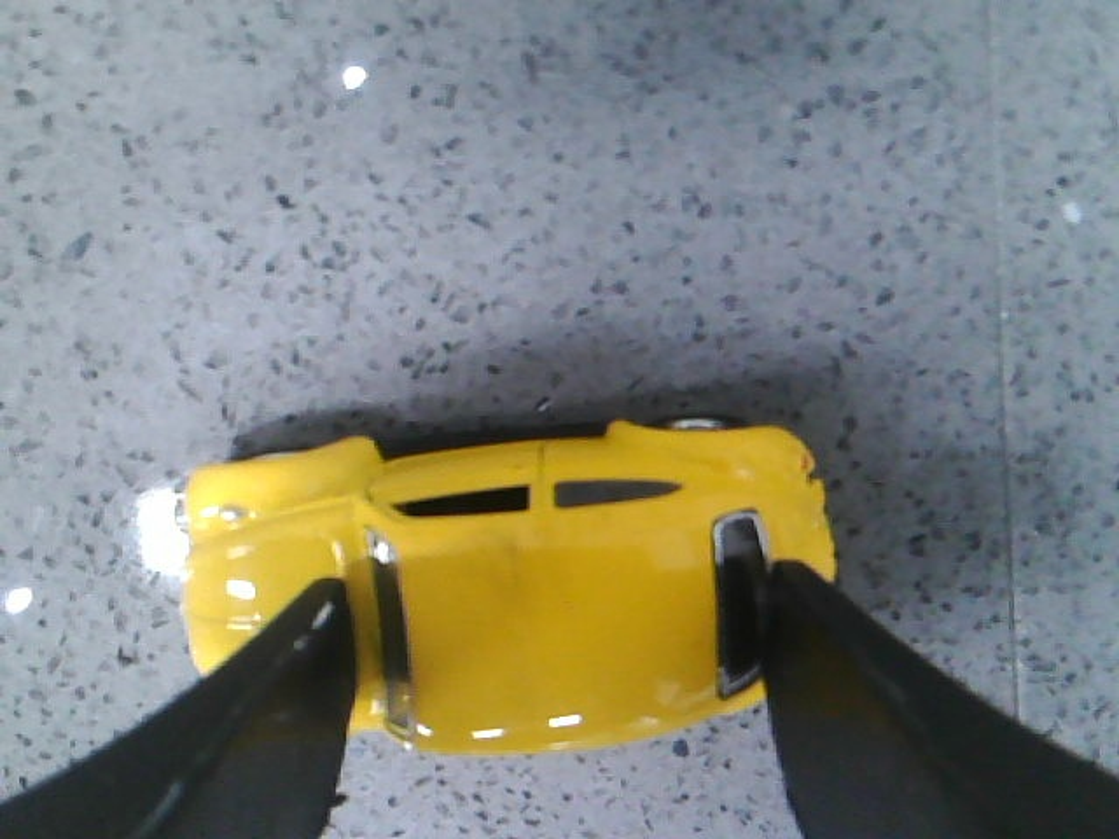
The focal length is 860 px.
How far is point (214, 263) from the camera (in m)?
0.145
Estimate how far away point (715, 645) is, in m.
0.112
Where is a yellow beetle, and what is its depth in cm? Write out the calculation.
Pixel: (553, 593)
Endpoints: (184, 609), (835, 570)
Apparent span = √((835 - 184)² + (609 - 570)²) = 652 px
Actual span ≈ 9.2 cm
Distance from the camera = focal length × actual span / apparent span = 860 × 9.2 / 652 = 12.1 cm
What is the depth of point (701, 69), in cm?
14.3
